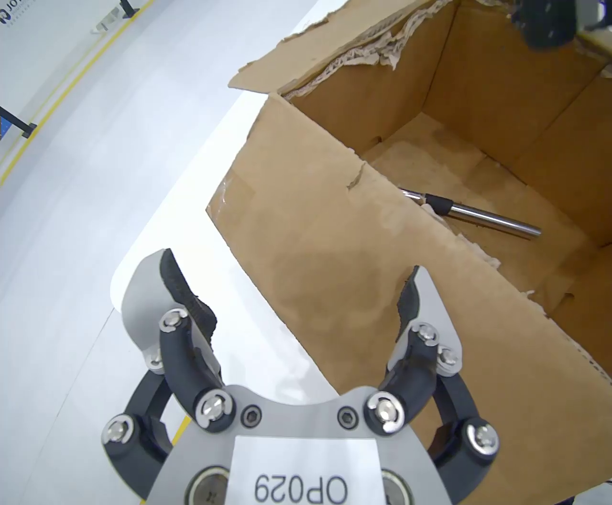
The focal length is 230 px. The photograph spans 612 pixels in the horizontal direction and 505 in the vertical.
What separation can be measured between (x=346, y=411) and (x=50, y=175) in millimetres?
2292

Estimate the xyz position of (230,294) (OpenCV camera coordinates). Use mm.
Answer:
(-83, 48, 290)

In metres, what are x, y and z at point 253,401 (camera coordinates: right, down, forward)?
(-0.012, 0.040, 0.063)

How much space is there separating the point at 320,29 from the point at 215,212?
0.702 feet

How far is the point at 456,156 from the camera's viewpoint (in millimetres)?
293

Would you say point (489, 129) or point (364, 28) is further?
point (489, 129)

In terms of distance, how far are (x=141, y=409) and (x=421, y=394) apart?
0.279 feet

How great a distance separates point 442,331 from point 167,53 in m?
2.403

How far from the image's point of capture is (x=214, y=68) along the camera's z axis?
1.438 m

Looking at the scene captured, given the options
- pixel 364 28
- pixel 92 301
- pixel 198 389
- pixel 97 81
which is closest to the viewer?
pixel 198 389

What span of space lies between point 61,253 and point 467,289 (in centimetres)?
179.3

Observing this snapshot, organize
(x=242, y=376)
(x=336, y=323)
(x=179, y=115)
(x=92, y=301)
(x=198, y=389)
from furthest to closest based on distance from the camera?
(x=179, y=115) → (x=92, y=301) → (x=242, y=376) → (x=336, y=323) → (x=198, y=389)

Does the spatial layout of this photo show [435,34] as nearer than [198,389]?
No

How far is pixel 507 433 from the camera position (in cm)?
9.3

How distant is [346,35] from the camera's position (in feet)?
0.613

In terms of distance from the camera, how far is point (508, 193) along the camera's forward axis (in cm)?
26.5

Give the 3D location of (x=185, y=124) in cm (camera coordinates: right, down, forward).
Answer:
(-65.9, -79.1, 132.5)

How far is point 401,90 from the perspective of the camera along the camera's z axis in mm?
258

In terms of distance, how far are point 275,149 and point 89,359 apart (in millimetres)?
1366

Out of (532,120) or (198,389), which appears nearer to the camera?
(198,389)

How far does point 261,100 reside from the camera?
39.5 cm

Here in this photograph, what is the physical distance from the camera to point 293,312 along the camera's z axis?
158 millimetres

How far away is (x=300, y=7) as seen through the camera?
148.7 cm
